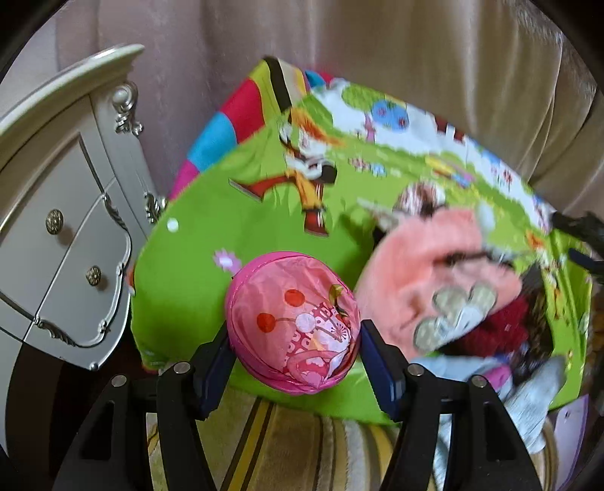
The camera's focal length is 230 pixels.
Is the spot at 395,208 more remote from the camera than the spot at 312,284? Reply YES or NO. YES
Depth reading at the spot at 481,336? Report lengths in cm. 13.8
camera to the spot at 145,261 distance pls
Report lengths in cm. 15.5
